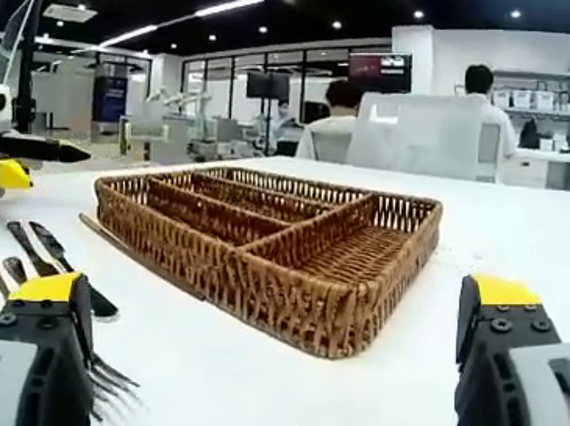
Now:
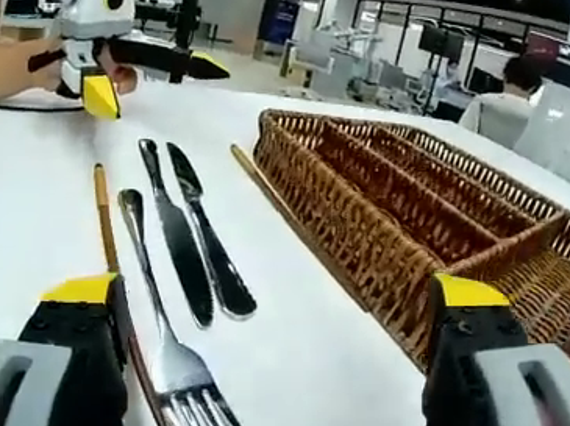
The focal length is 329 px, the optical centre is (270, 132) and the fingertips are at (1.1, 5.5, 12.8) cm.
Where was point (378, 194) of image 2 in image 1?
[200, 222]
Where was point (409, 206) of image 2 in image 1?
[224, 223]
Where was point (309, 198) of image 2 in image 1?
[144, 237]
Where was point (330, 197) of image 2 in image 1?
[160, 232]
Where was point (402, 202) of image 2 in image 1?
[218, 222]
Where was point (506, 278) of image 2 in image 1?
[324, 255]
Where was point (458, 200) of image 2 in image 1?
[271, 211]
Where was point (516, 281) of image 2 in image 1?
[334, 255]
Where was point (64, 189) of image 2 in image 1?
out of view
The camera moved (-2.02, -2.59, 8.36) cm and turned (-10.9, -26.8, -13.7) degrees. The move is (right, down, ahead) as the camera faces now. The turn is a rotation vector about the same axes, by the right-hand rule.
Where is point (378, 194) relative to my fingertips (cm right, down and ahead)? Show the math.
In image 1: (200, 222)
Lens distortion: small
With the camera's turn undone = (200, 222) rotated by (10.9, 26.8, 13.7) degrees = (344, 157)
Shift in y = 157 − 194 = -37 px
Pixels from centre = 157 − 132 = 25 px
Depth = (focal length × move down − pixels from centre × move ahead) / shift = (329 × (-2.59) − 25 × 8.36) / (-37) = (-852.11 − 209) / (-37) = -1061.11 / (-37) = 28.7 cm
Right of the camera ≈ 9.9 cm
Down from the camera ≈ 5.6 cm
From the fingertips = (right, down, depth) − fingertips = (9.9, 5.6, 28.7) − (1.1, 5.5, 12.8) = (8.8, 0.1, 15.9) cm
Between the fingers? no
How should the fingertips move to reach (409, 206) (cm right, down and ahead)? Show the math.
In image 1: (224, 223)
Lens distortion: too large to triangulate
Estimated depth ≈ 25.2 cm
Right of the camera ≈ 11.7 cm
Down from the camera ≈ 6.2 cm
From the fingertips = (right, down, depth) − fingertips = (11.7, 6.2, 25.2) − (1.1, 5.5, 12.8) = (10.6, 0.7, 12.4) cm
Between the fingers? no
